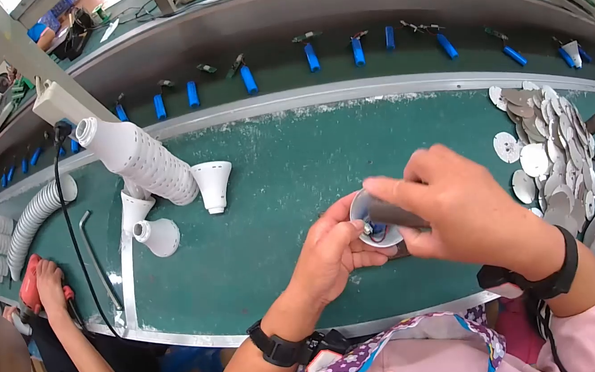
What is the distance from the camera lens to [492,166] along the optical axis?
39.0 cm

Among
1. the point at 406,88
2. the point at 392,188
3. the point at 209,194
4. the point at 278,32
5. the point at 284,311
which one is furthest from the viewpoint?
the point at 278,32

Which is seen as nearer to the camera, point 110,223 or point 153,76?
point 110,223

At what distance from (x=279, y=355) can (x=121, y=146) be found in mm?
295

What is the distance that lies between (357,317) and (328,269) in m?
0.161

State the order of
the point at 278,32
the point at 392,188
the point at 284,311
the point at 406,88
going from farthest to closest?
the point at 278,32 → the point at 406,88 → the point at 284,311 → the point at 392,188

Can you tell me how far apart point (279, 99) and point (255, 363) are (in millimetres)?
418

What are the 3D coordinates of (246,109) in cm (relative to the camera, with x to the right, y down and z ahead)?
(-9.4, -13.9, 48.5)

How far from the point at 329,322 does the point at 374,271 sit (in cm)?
9.8

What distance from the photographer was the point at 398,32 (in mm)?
512

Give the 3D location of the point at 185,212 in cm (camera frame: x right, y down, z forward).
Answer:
(-19.2, 4.4, 44.1)

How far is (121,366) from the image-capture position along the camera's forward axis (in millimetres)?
511

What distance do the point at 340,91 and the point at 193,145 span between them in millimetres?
287

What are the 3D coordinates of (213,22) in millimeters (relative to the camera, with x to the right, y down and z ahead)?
(-188, -358, 506)

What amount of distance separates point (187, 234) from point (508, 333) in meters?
0.752

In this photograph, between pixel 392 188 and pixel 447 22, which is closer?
pixel 392 188

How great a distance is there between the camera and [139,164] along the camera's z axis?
0.989ft

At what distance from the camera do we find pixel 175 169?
1.253 feet

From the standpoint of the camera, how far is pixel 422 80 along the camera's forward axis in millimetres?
456

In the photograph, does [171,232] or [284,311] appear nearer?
[284,311]

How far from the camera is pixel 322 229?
0.277m

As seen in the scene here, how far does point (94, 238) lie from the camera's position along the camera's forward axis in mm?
457

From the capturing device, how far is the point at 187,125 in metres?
0.496
